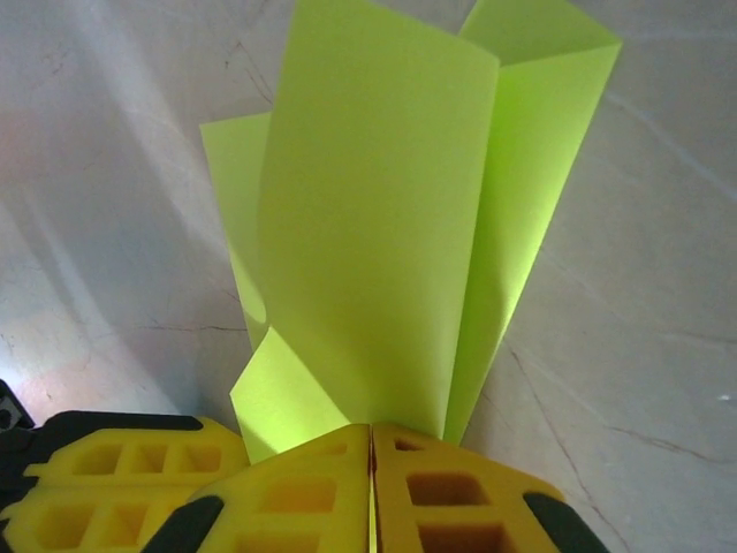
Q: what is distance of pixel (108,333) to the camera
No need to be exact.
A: 17 centimetres
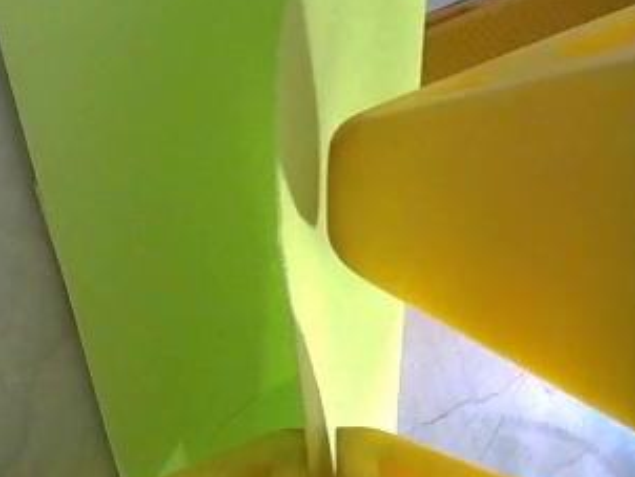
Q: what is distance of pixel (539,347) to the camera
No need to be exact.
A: 7 centimetres
